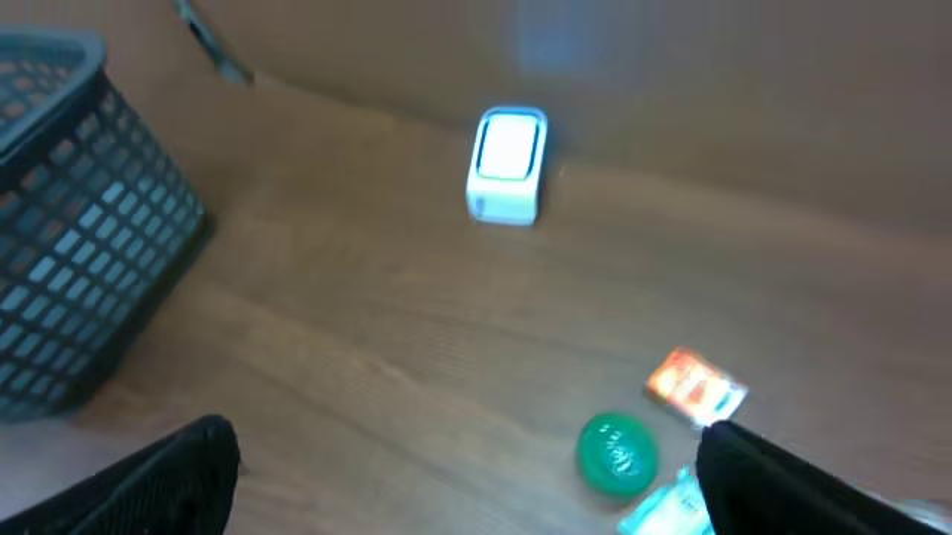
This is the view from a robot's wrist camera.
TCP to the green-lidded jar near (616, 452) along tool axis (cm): 22
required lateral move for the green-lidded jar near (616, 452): right
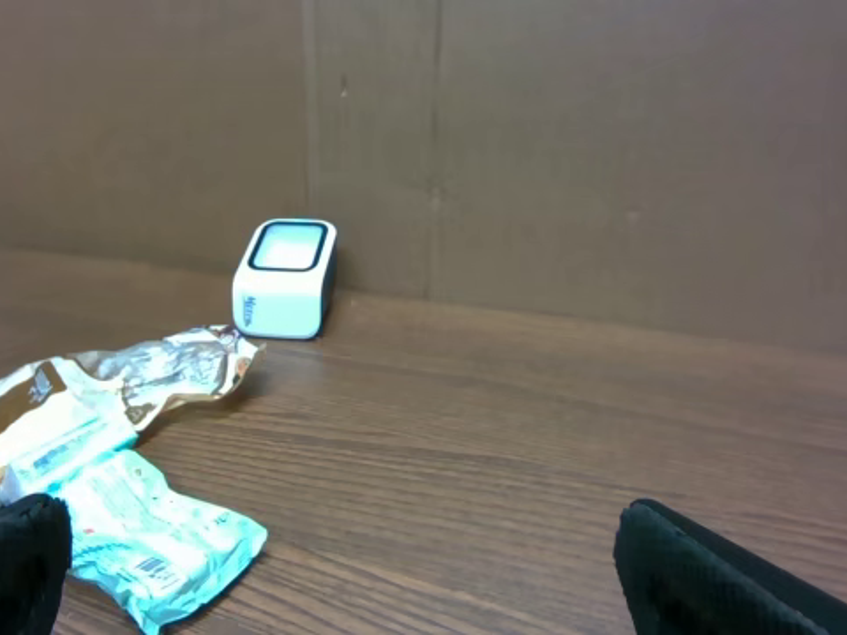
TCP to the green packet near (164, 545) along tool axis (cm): 15
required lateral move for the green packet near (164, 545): left
